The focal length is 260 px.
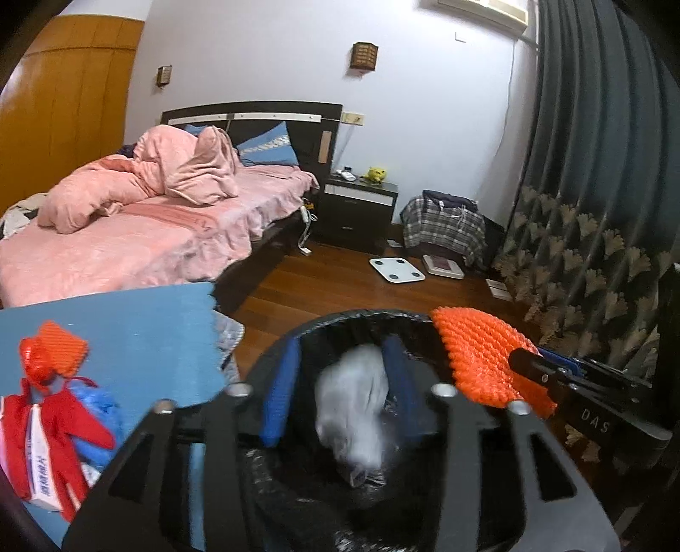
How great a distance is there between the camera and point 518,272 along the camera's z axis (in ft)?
4.874

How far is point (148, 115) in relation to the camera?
1.923 meters

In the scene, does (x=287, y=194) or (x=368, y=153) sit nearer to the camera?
(x=287, y=194)

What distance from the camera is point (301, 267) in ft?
5.023

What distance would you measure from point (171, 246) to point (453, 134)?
1.979 meters

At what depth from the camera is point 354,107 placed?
1.712 m

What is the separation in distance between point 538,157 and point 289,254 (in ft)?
6.019

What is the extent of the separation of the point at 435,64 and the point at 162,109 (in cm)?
274.5

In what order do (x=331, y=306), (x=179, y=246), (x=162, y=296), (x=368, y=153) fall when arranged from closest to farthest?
(x=162, y=296)
(x=179, y=246)
(x=331, y=306)
(x=368, y=153)

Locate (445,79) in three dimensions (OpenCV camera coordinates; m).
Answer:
(0.797, -1.548, 1.466)

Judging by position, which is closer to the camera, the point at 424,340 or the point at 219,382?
the point at 219,382

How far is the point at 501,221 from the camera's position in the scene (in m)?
1.854

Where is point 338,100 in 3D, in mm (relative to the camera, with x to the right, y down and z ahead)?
(-33, -1400, 1701)

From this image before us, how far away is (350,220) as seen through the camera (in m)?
1.741

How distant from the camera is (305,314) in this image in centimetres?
118.0

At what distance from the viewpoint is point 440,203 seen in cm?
168.6

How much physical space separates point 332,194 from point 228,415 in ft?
5.663
